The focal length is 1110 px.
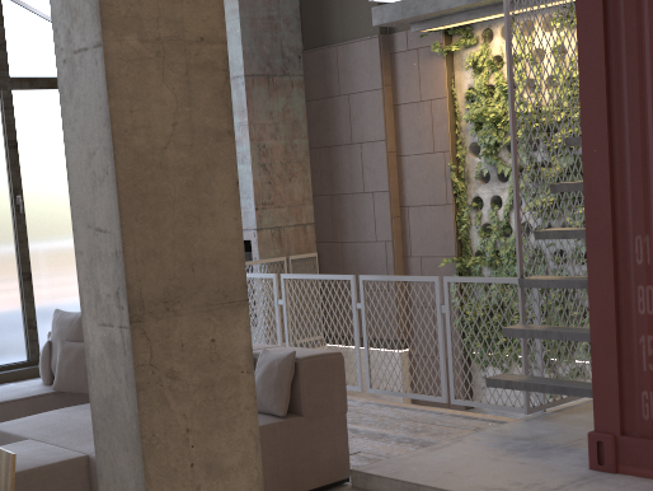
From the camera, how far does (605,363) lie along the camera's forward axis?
5910 mm

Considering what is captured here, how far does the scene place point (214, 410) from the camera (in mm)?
4047

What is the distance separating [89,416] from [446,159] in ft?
17.1

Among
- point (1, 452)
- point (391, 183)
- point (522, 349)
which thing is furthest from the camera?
point (391, 183)

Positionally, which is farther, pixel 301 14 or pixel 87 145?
pixel 301 14

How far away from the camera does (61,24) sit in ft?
13.0

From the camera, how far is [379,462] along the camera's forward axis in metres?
6.47

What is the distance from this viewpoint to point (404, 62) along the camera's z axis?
1106 cm

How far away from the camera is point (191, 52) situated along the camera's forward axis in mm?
4000

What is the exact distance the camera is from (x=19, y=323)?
1136 centimetres

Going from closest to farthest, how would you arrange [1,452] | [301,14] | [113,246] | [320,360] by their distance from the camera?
[1,452] < [113,246] < [320,360] < [301,14]

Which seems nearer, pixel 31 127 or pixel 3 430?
pixel 3 430

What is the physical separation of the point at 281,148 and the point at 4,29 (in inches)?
120

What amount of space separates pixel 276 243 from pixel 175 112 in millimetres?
7798

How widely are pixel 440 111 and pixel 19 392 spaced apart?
5.02 metres

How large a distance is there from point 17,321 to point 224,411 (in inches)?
307

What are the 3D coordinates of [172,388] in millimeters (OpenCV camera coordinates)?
(-551, 510, 3927)

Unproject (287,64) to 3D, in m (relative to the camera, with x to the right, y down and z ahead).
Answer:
(-0.41, -1.89, 11.86)

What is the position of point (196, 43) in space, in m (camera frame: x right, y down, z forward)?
(-0.47, -0.71, 4.02)

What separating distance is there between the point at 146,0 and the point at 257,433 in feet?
5.31

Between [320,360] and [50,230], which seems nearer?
[320,360]

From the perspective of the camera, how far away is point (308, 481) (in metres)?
6.17

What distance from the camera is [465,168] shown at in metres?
10.8
